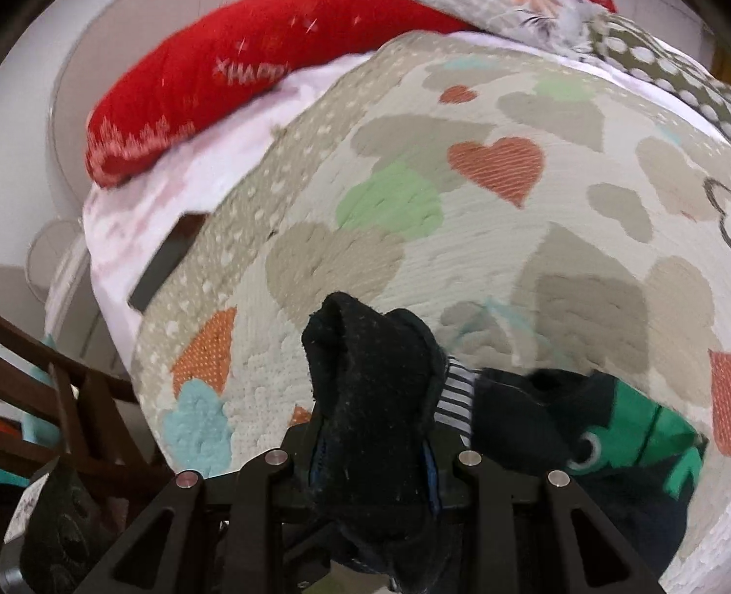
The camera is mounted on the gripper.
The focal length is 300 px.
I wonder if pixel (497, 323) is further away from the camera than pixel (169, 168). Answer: no
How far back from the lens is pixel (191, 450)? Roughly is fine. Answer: 21 centimeters
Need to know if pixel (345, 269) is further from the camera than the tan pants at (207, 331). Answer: no tan pants in this image
